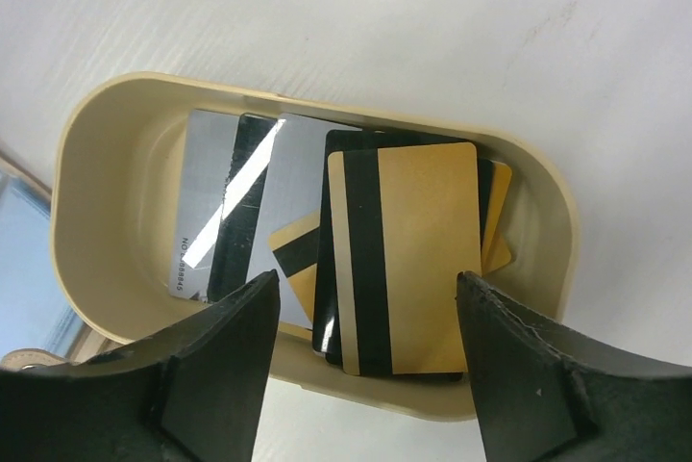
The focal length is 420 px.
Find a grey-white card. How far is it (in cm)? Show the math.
Location: (212, 125)
Opposite edges: (181, 296), (214, 113)
Size in the image = √((214 - 181)² + (296 - 113)²) = 186 px
Actual size ≈ 8.4 cm
Distance from the camera = focal length × actual size / size in the image = 420 × 8.4 / 186 = 19.0 cm
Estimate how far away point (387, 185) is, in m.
0.15
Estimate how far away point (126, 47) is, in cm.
19.1
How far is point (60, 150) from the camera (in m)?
0.15
